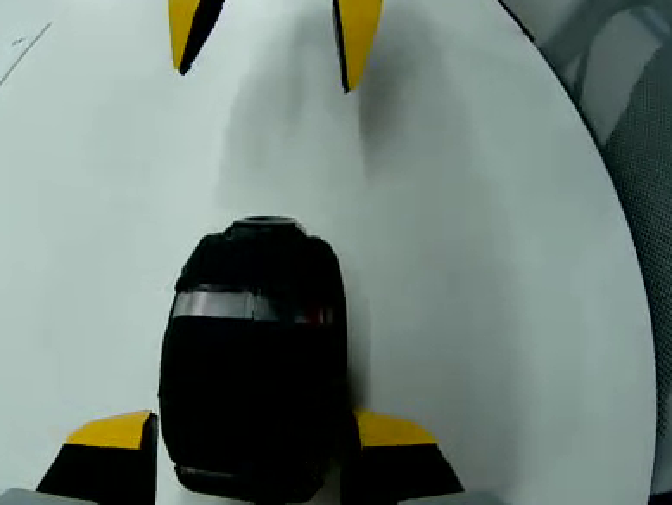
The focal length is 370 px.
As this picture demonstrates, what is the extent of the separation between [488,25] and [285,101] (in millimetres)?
282

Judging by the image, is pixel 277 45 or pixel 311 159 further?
pixel 277 45

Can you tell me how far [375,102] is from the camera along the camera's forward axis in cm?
23.9

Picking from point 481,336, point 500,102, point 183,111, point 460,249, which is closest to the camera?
point 481,336

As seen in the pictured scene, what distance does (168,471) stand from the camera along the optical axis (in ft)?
0.409

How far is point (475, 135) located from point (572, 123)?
128mm

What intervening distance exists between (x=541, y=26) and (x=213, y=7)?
1.343ft

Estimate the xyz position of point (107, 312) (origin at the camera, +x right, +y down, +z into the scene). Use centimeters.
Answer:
(-10.9, 2.9, 15.2)

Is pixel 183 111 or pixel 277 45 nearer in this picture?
pixel 183 111

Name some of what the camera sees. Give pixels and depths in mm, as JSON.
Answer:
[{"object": "tape measure", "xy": [253, 346], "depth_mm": 75}]

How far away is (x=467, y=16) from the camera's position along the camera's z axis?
337 millimetres

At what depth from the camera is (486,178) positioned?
219 mm

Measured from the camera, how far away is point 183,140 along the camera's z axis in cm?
20.6

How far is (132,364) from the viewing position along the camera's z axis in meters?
0.143

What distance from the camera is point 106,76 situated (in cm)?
23.5

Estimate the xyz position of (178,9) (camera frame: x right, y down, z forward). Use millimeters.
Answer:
(-73, -125, 144)

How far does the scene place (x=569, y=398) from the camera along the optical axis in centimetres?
16.1

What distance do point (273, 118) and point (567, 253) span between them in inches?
8.15
